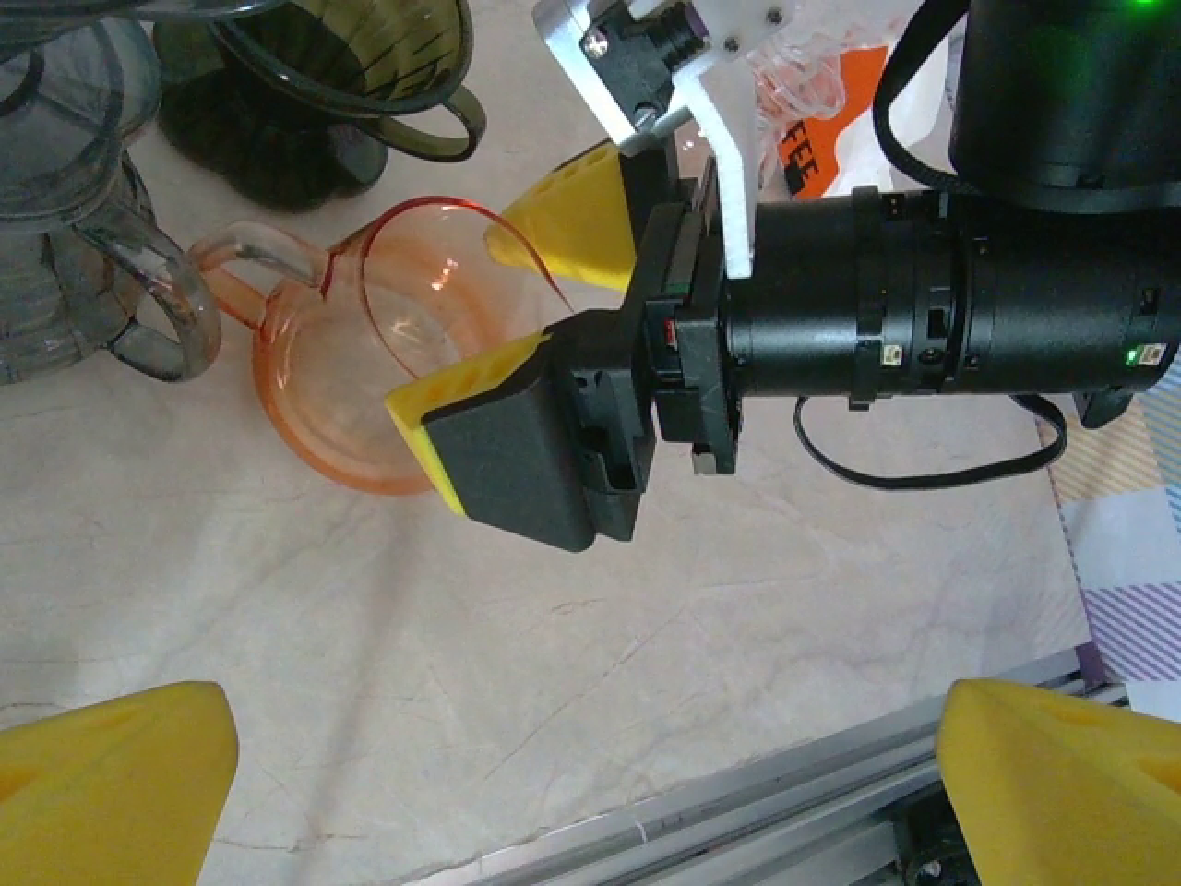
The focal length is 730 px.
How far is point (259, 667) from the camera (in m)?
0.25
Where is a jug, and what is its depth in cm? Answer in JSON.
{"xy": [403, 299], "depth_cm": 31.8}
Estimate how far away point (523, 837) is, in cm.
29.5
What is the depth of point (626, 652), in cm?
34.9
